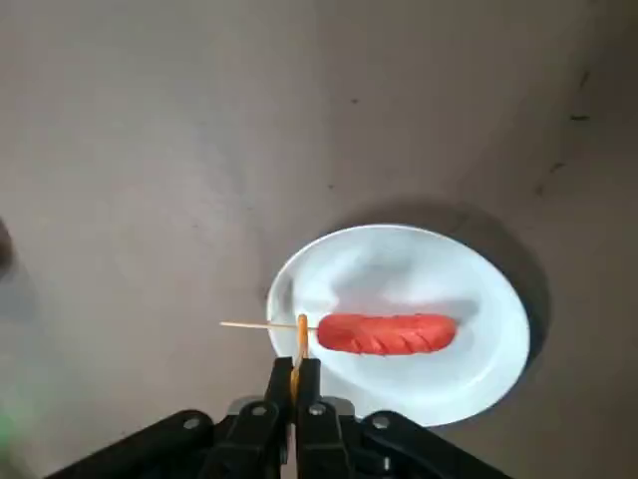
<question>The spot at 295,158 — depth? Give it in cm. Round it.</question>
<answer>Approximately 25cm.</answer>
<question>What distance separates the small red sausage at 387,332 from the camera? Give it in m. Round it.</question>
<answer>Approximately 0.27m.</answer>
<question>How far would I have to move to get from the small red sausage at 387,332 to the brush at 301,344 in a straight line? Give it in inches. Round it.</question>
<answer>I'd say 4in.</answer>
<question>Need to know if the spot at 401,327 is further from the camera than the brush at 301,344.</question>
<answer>yes</answer>
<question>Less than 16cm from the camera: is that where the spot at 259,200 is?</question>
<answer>no</answer>
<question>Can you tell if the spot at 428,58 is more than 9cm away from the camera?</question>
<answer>yes</answer>
